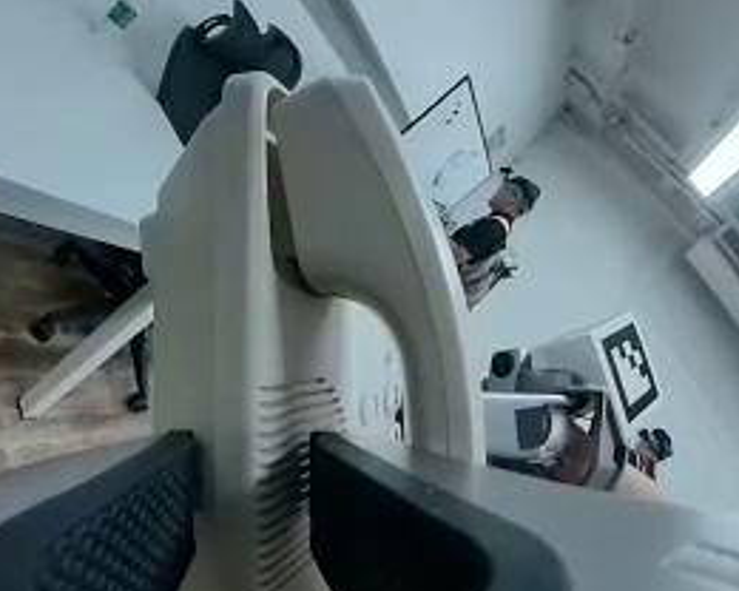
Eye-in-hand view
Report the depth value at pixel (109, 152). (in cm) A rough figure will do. Pixel (109, 152) lies at roughly 55 cm from the camera.
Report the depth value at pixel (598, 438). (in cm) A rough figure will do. Pixel (598, 438) lies at roughly 27 cm from the camera.
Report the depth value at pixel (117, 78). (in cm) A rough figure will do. Pixel (117, 78) lies at roughly 78 cm from the camera.
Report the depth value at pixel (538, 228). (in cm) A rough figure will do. Pixel (538, 228) lies at roughly 426 cm from the camera.
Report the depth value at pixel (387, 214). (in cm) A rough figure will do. Pixel (387, 214) lies at roughly 12 cm from the camera.
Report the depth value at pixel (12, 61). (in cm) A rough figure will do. Pixel (12, 61) lies at roughly 43 cm from the camera.
